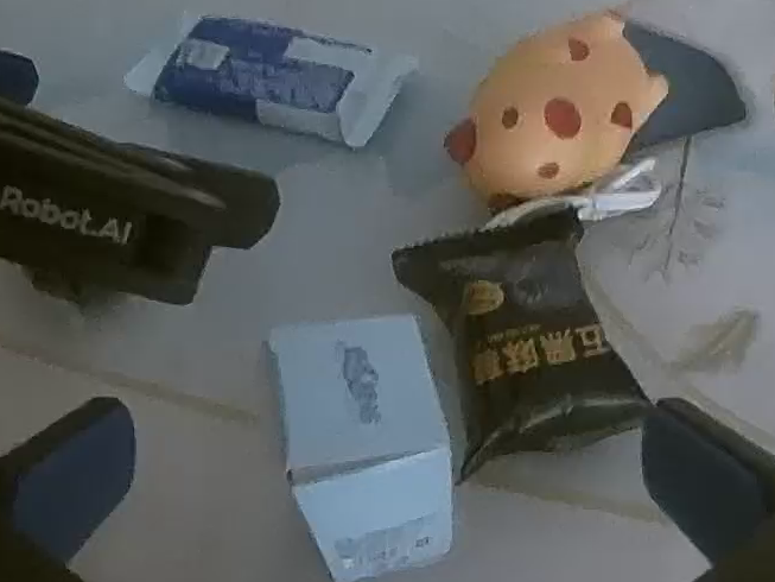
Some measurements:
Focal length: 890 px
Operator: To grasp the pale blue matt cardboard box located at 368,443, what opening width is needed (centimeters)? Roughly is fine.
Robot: 3 cm or so.
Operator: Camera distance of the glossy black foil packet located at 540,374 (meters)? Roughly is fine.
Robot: The camera is 0.22 m from the glossy black foil packet located at 540,374.
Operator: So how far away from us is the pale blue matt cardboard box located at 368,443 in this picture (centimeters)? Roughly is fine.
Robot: Roughly 16 cm from the viewpoint.
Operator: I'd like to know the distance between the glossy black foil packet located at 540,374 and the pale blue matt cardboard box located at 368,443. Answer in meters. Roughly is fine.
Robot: Around 0.07 m.
